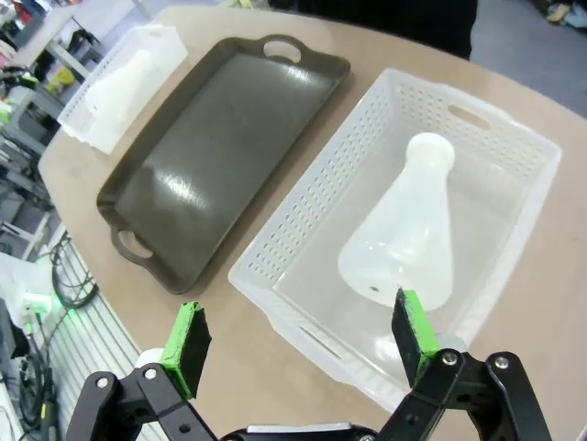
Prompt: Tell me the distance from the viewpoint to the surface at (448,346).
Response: approx. 9.6cm

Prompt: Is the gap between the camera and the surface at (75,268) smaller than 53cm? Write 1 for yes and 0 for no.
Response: 0

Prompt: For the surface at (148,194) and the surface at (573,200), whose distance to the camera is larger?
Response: the surface at (148,194)

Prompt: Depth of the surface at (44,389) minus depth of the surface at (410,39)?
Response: approx. 9.2cm

